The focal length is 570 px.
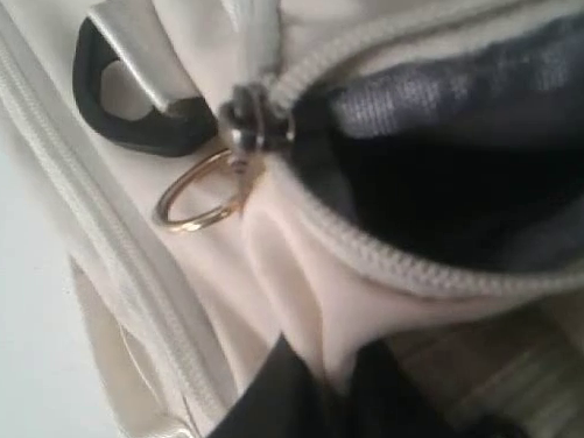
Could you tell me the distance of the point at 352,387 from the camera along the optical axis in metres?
0.10

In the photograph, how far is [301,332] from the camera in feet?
0.33

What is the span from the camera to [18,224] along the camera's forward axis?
0.30 meters

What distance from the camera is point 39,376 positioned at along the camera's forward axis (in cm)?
26.3

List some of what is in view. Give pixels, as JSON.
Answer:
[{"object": "gold ring", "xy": [199, 192]}, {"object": "black strap ring", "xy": [126, 87]}, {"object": "zip slider", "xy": [257, 117]}]

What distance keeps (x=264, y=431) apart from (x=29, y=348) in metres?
0.23

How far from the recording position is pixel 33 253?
29.3 cm

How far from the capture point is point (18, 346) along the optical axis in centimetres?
27.1

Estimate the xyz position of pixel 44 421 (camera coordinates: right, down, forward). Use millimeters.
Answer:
(-106, 87, 255)

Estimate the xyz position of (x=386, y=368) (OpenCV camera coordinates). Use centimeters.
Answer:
(1.6, 2.5, 9.5)

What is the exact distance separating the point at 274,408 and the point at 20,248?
9.88 inches

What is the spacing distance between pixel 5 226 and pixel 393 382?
27.0 centimetres

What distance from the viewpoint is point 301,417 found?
0.09 m

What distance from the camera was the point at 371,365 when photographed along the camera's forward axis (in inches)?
3.76
